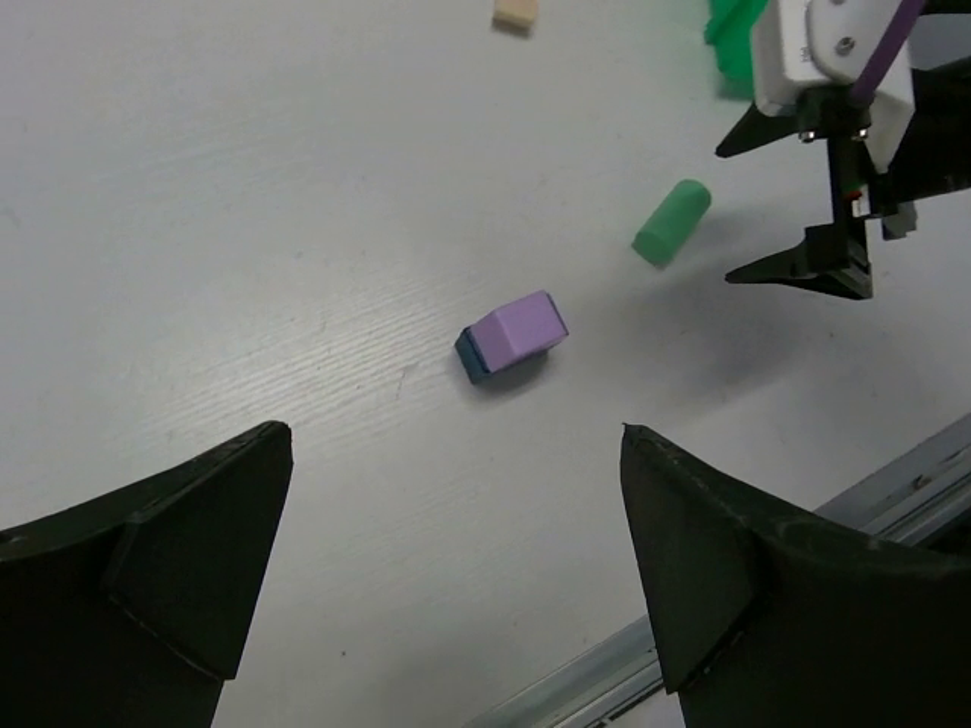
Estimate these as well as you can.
**In image coordinates where y increases downward, which object has the bigger y value: the dark blue block near (466, 348) or the mint green cylinder near (672, 223)?**
the dark blue block

**Quick one, camera's view: which side of the mint green cylinder near (672, 223) is farther from the gripper, right or left?**
right

**For a person standing opposite the camera and facing it, which side of the mint green cylinder near (672, 223) is the dark blue block near (466, 348) on from their point of view, left or right?**
right

